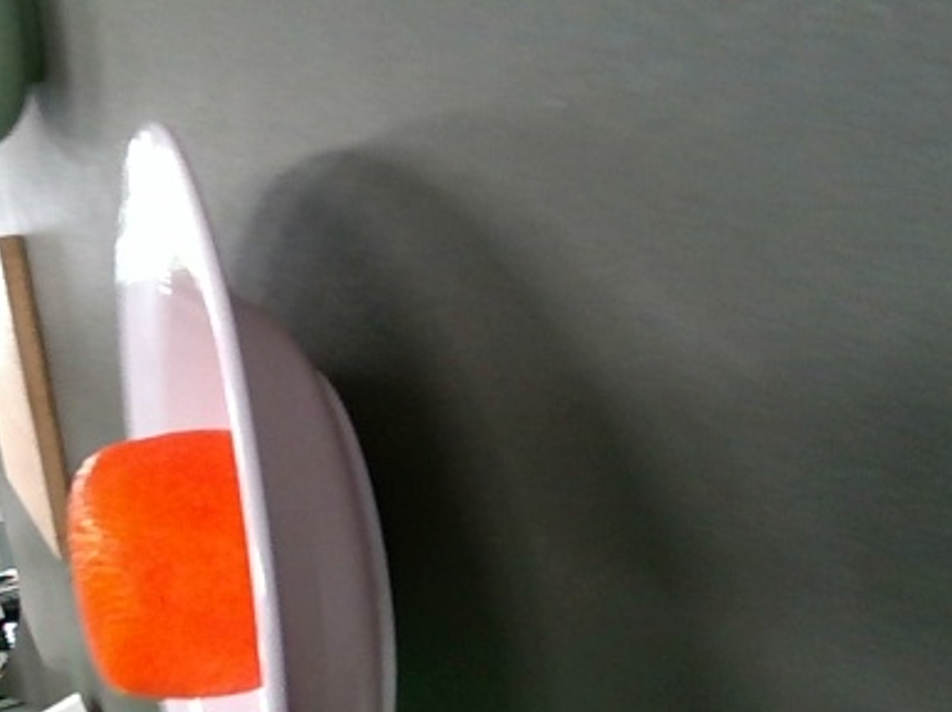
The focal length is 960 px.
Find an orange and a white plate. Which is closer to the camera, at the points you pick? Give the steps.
Orange: at (157, 527), depth ≈ 19.7 cm
White plate: at (288, 426), depth ≈ 16.0 cm
Comparison: 16.0 < 19.7
Closer: white plate
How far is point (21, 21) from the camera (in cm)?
44.8
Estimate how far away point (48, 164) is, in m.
0.496
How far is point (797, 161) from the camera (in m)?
0.109
